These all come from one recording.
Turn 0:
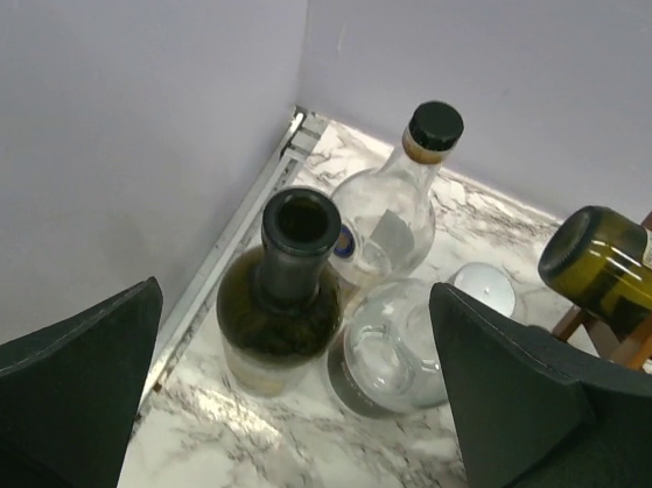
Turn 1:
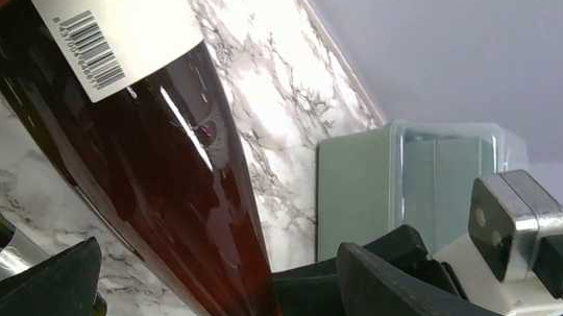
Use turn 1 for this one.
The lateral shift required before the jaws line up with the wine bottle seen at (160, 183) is 2 cm left.
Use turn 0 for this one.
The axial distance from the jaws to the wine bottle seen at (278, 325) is 4 cm.
